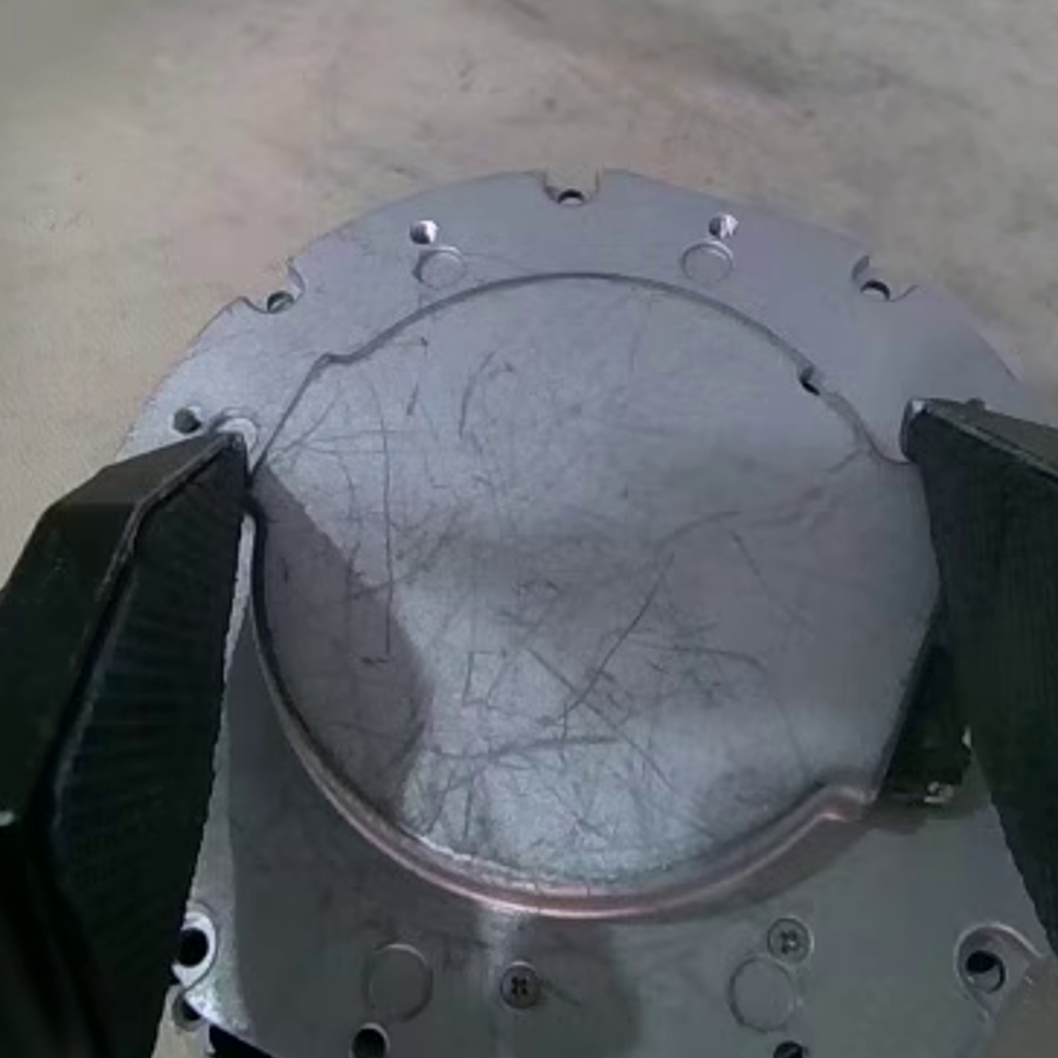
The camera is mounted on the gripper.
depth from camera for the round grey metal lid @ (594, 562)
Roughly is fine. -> It's about 10cm away.
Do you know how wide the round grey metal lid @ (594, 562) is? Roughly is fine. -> Roughly 7cm.
